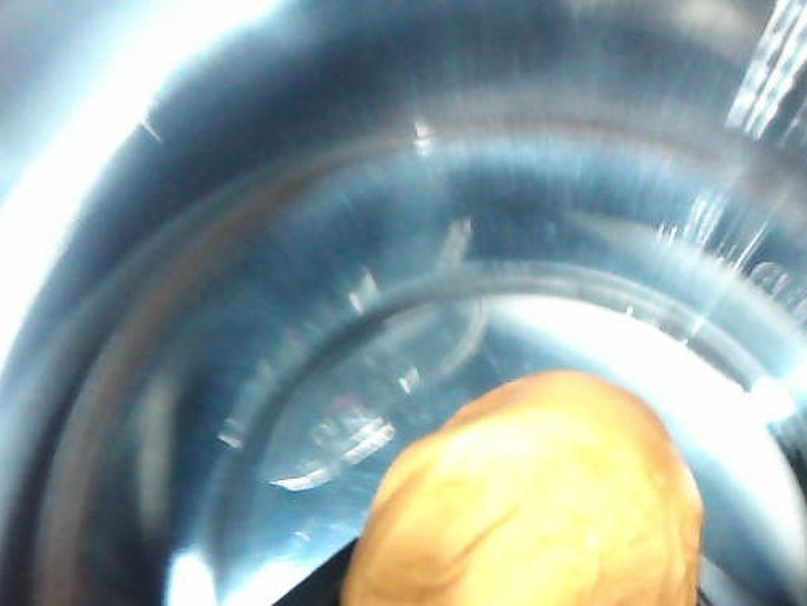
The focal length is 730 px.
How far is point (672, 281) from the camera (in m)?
0.149
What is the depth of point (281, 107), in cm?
12.8
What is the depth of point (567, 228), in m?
0.149
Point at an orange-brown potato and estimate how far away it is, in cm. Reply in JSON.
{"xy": [517, 600], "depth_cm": 8.5}
